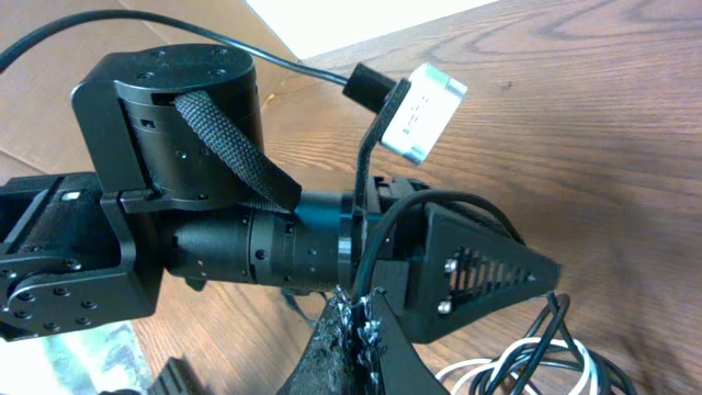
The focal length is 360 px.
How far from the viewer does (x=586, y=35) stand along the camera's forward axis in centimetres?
41.1

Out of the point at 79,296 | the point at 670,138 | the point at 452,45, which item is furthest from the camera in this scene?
the point at 452,45

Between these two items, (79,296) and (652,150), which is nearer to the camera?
(79,296)

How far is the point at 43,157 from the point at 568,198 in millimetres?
888

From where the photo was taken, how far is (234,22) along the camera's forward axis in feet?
2.93

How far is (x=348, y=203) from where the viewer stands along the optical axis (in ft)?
0.56

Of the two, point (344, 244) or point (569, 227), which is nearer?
point (344, 244)

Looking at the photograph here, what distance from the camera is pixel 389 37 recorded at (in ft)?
2.42

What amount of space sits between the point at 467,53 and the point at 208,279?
0.51m

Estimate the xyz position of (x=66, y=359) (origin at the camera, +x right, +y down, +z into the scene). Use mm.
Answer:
(-633, 368, 792)

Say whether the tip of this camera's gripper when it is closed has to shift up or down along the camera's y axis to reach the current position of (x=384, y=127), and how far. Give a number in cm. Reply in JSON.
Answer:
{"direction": "up", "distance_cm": 6.5}

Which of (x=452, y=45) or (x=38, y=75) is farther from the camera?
(x=38, y=75)

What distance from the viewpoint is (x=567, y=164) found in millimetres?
341

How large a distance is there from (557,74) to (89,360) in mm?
1078

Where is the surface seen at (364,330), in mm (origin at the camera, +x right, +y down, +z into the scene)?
(3, 27, 72)

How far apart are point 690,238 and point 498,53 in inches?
13.13

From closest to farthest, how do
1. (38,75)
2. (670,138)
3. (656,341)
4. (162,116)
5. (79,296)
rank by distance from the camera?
(162,116), (79,296), (656,341), (670,138), (38,75)

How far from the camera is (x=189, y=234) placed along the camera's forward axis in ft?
0.55

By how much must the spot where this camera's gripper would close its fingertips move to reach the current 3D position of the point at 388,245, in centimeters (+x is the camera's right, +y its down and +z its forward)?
(1.7, -1.4, 5.5)

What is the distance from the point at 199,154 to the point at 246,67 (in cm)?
4.0

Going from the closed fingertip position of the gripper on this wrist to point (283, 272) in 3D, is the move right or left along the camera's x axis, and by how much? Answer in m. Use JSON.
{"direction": "left", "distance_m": 0.030}

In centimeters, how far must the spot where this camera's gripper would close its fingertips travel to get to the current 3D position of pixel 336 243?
7.1

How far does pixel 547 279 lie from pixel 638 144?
0.23m

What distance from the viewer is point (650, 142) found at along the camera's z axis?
303 millimetres

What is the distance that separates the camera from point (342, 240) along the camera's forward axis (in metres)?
0.16

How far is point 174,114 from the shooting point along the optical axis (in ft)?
0.41

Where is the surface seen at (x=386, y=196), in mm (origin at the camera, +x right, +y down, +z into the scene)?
(20, 1, 183)
